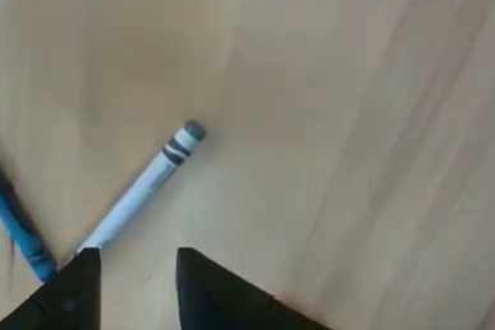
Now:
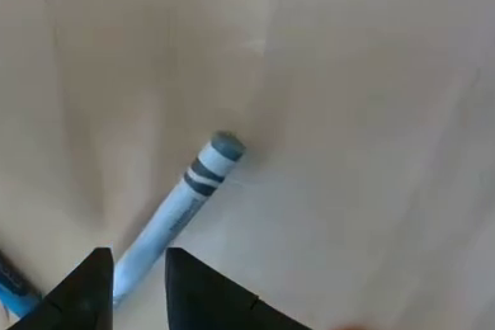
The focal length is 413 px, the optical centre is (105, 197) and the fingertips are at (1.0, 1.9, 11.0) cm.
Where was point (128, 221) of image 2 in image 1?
[120, 179]
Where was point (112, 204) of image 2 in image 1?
[107, 163]
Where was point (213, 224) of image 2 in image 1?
[181, 191]
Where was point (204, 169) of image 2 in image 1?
[177, 144]
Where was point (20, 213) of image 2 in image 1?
[40, 165]
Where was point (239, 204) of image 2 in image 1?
[200, 178]
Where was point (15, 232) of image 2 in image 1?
[33, 181]
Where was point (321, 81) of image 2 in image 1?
[261, 91]
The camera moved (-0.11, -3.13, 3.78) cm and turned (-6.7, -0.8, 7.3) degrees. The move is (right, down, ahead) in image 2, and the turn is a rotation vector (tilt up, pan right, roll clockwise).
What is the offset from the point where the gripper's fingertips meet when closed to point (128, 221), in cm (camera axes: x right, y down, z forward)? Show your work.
In image 1: (120, 179)
Lens distortion: small
Corrected for the turn = (120, 179) rotated by (6.7, 0.8, -7.3) degrees = (120, 128)
Parallax in y = 128 - 221 = -93 px
Pixels from centre = 128 - 197 = -69 px
Depth = (focal length · move down - pixels from centre · move ahead) / parallax = (413 · (-3.13) - (-69) · 3.78) / (-93) = (-1292.69 - (-260.82)) / (-93) = -1031.87 / (-93) = 11.1 cm
Right of the camera = (x - centre x) · depth / focal length = (128 - 105) · 11.1 / 413 = 0.6 cm
Down from the camera = (y - centre y) · depth / focal length = (221 - 197) · 11.1 / 413 = 0.6 cm
From the fingertips = (right, down, depth) - fingertips = (0.6, 0.6, 11.1) - (1.0, 1.9, 11.0) = (-0.4, -1.3, 0.1) cm
Between the fingers? maybe
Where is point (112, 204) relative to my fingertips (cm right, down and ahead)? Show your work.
In image 1: (107, 163)
Lens distortion: small
Corrected for the turn = (107, 163) rotated by (6.7, 0.8, -7.3) degrees = (105, 113)
Parallax in y = 113 - 204 = -91 px
Pixels from centre = 113 - 197 = -84 px
Depth = (focal length · move down - pixels from centre · move ahead) / parallax = (413 · (-3.13) - (-84) · 3.78) / (-91) = (-1292.69 - (-317.52)) / (-91) = -975.17 / (-91) = 10.7 cm
Right of the camera = (x - centre x) · depth / focal length = (112 - 105) · 10.7 / 413 = 0.2 cm
Down from the camera = (y - centre y) · depth / focal length = (204 - 197) · 10.7 / 413 = 0.2 cm
From the fingertips = (right, down, depth) - fingertips = (0.2, 0.2, 10.7) - (1.0, 1.9, 11.0) = (-0.8, -1.7, -0.3) cm
Between the fingers? maybe
